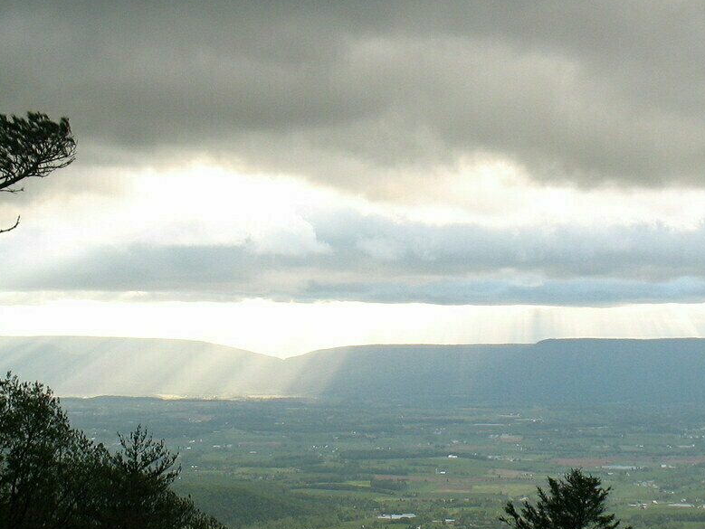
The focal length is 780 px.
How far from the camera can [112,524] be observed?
2031cm

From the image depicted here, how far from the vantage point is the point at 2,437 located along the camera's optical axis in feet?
32.7

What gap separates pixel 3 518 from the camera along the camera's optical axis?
9.70m

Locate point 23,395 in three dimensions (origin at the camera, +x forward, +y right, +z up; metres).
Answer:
(24.05, -10.05, -4.11)

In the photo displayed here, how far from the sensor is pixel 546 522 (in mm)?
17551

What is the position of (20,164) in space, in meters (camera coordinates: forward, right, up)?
(9.90, -4.07, 1.20)

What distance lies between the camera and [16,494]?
1712 cm

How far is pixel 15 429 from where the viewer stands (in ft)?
29.6

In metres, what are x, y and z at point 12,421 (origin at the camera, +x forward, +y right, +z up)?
(8.79, -3.80, -1.80)

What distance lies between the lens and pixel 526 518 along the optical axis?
17.9 metres

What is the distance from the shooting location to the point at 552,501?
17.7m

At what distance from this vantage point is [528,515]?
58.5 feet
